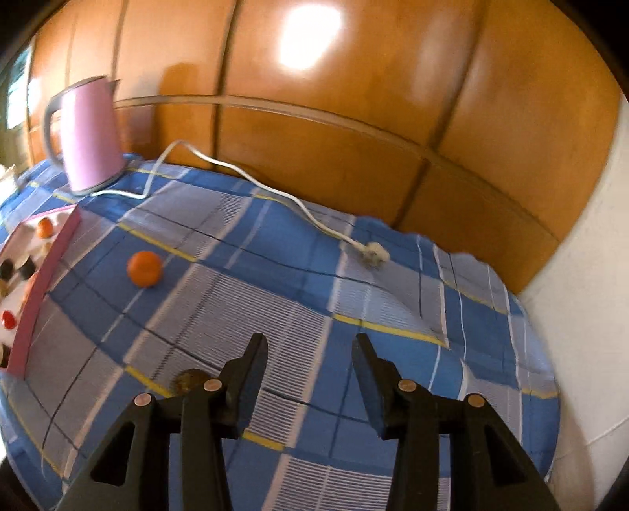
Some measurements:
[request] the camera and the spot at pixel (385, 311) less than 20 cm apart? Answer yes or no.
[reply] no
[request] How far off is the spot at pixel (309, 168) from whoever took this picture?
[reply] Estimated at 0.403 m.
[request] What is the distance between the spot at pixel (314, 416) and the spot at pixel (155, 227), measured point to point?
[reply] Looks like 0.322 m.
